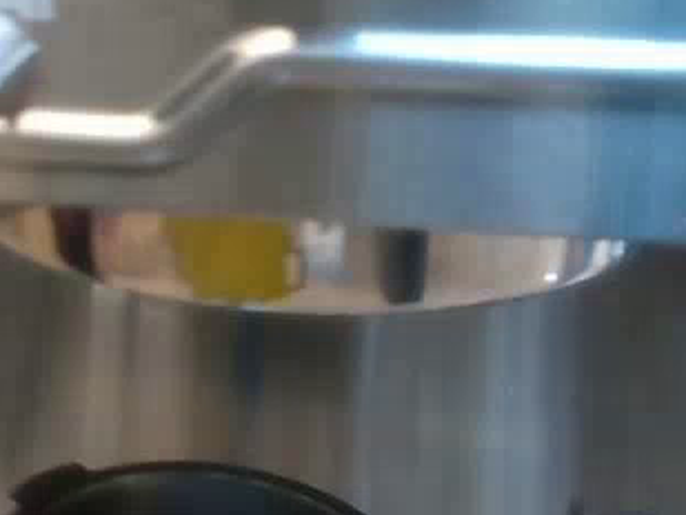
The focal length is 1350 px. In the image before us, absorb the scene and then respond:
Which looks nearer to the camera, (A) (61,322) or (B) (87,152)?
(B) (87,152)

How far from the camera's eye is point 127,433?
0.846 feet

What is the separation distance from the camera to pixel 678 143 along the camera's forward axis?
0.12 meters

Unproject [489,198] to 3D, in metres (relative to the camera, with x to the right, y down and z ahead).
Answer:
(0.013, -0.005, 0.120)

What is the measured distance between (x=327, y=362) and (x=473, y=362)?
2.7cm

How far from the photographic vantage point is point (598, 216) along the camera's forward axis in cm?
12.0

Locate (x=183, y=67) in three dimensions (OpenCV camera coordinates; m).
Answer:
(-0.014, -0.016, 0.118)

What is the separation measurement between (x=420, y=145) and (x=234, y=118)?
0.02 m

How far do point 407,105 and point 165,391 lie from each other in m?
0.15

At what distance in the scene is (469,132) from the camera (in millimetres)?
118

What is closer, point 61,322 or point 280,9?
point 280,9

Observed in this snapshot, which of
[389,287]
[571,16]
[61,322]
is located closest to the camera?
[571,16]

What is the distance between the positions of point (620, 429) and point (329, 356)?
56mm

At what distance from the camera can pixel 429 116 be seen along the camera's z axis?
0.12m

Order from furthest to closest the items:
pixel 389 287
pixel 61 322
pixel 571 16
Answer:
1. pixel 61 322
2. pixel 389 287
3. pixel 571 16

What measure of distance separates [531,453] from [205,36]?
15.8 cm

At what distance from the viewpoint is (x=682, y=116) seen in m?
0.12

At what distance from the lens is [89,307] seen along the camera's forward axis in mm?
248

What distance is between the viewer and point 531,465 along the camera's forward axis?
0.26 m

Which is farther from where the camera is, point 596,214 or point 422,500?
point 422,500

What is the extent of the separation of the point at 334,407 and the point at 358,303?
11.2 centimetres

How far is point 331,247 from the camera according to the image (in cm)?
14.2

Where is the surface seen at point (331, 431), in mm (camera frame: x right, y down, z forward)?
(-2, 33, 257)
